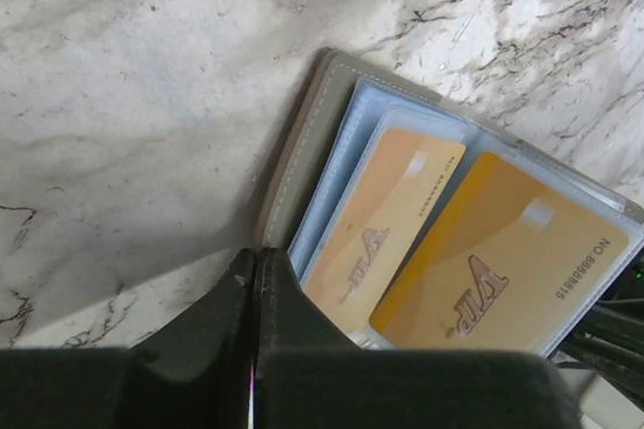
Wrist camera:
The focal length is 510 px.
> The card near (x=516, y=254) is on the left or the right of the end effector?
right
> If we only count the gripper's forward direction, how far is the card near (x=516, y=254) from the fingertips? Use cm. Digits only.
1.2
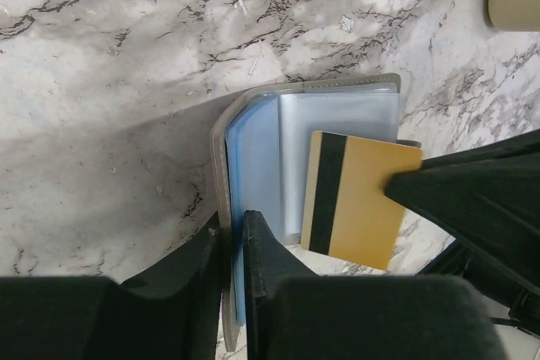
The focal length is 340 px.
> The gold credit card near (x=352, y=217) is on the left or the right of the end effector?
right
> If we only count the gripper's forward direction, how far is the gold credit card near (x=352, y=217) from the fingertips? Use cm. Digits only.
2.1
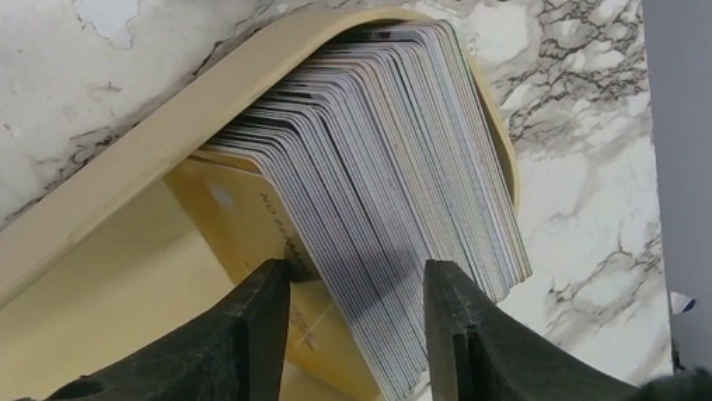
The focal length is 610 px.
> The shallow tan tray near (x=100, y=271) is on the left or the right of the end effector?
left
> If we only count the gripper's forward direction, how far is the shallow tan tray from the fingertips? Use cm. Digits only.
1.1
